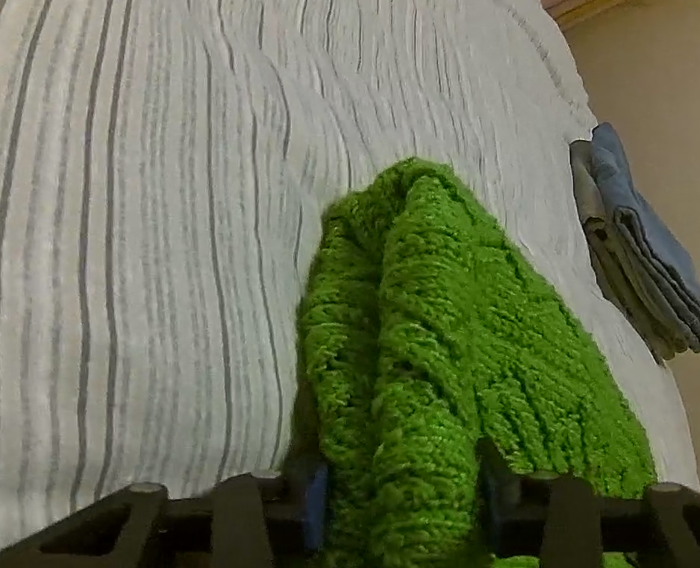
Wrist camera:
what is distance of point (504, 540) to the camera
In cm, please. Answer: Point (504, 540) sits about 9.1 cm away.
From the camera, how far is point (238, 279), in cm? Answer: Roughly 14.8 cm from the viewpoint.
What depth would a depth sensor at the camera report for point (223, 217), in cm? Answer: Around 15.4 cm.
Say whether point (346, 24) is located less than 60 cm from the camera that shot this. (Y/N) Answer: Y
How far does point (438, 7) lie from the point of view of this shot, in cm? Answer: Point (438, 7) sits about 47.8 cm away.
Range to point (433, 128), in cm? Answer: Approximately 35.3 cm.
